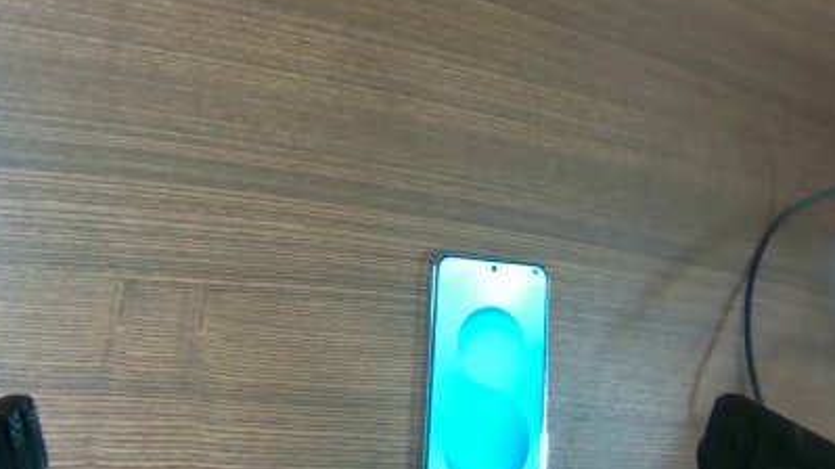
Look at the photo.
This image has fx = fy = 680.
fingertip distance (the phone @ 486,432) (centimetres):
28.1
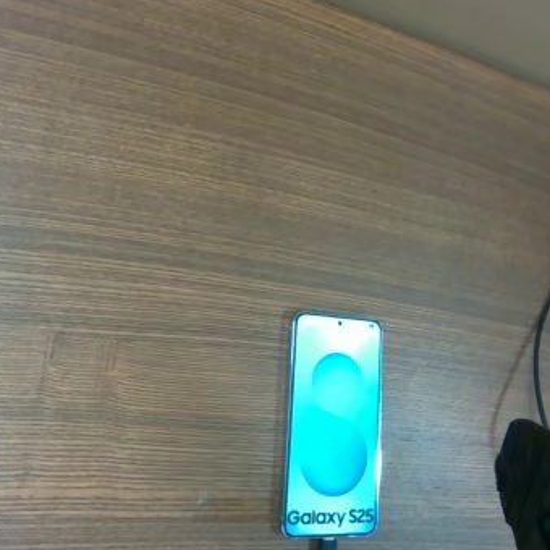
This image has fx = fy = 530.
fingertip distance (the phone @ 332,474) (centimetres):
28.4
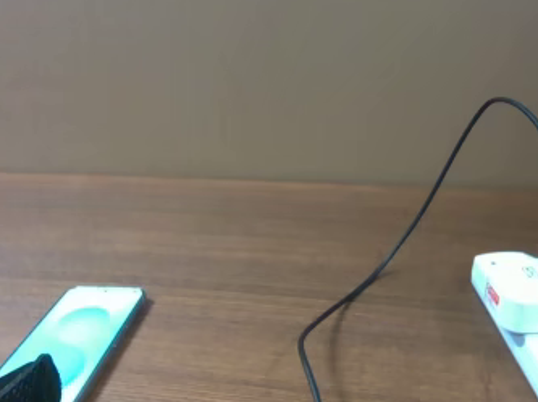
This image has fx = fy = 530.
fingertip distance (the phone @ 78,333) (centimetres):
34.4
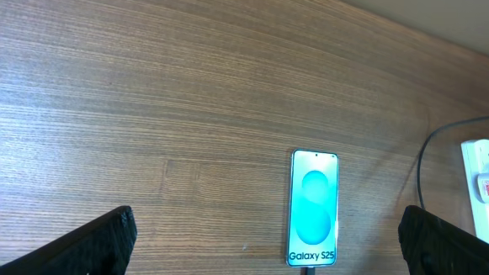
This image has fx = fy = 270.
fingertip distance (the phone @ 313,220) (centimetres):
28.1
